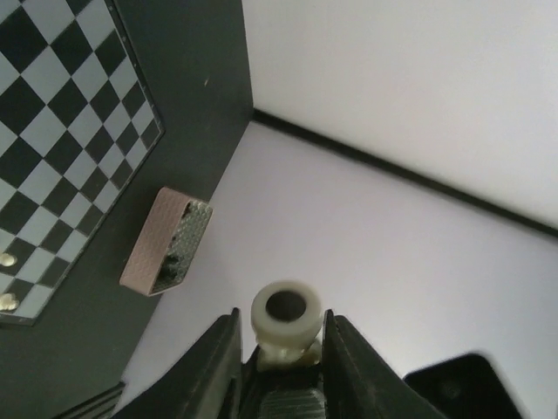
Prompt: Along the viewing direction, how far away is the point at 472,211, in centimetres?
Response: 87.5 centimetres.

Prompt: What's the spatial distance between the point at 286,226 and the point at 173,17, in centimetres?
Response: 55.0 centimetres.

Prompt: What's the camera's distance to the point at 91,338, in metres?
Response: 0.528 metres.

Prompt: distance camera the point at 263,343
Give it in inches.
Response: 3.3 inches.

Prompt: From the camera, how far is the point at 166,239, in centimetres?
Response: 53.7 centimetres.

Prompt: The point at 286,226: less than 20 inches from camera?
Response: No.

